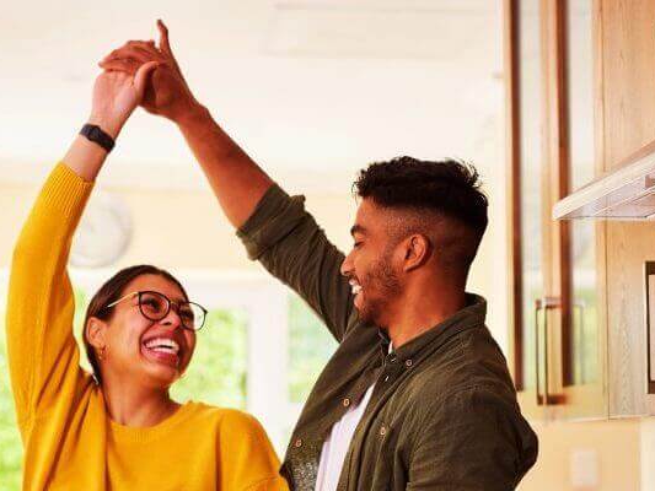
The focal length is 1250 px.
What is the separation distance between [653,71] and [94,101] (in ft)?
3.08

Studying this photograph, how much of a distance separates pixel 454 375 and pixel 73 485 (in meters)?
0.78

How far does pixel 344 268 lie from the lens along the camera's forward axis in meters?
1.87

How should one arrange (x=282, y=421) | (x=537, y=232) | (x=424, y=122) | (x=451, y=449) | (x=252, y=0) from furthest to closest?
1. (x=282, y=421)
2. (x=424, y=122)
3. (x=252, y=0)
4. (x=537, y=232)
5. (x=451, y=449)

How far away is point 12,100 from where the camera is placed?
16.4 ft

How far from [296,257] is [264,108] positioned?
2979mm

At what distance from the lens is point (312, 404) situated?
6.47 ft

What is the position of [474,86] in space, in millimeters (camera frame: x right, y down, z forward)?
(567, -612, 4782)

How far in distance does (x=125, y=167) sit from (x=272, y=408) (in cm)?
157

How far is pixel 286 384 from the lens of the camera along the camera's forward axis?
6927mm

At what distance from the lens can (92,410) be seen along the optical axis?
84.8 inches

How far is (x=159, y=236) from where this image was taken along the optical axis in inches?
256

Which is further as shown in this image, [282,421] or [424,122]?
[282,421]

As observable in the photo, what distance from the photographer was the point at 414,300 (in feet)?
5.92

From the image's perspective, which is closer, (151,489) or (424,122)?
(151,489)

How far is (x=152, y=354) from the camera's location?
7.21ft

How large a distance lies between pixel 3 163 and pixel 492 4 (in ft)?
11.0

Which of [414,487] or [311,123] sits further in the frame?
[311,123]

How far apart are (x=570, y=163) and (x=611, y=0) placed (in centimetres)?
39

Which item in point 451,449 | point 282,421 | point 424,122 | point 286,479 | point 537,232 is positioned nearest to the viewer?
point 451,449

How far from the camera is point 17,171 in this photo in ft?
20.8

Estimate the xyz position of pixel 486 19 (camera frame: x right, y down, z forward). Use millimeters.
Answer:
(488, -698, 3833)

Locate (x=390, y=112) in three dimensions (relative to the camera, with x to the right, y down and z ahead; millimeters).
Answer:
(262, -557, 5198)
